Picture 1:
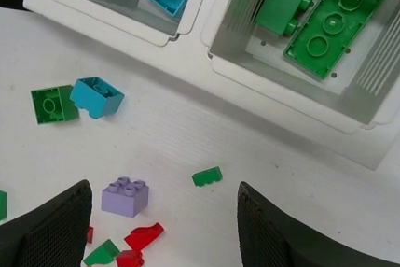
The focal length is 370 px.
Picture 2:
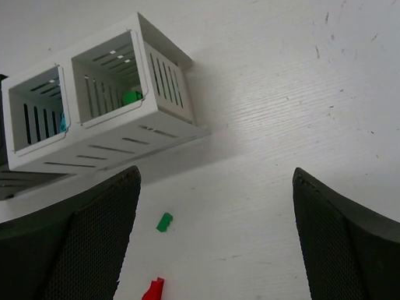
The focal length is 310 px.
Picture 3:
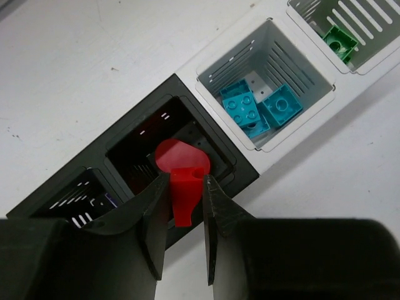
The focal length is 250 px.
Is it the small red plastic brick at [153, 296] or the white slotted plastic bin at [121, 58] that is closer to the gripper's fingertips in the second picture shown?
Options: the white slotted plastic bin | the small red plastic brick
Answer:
the white slotted plastic bin
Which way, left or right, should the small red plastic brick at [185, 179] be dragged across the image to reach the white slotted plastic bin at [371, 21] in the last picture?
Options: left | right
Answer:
right
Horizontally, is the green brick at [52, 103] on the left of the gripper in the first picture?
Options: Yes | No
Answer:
Yes
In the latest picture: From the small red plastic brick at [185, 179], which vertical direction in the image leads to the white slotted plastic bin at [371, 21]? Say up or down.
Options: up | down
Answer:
up
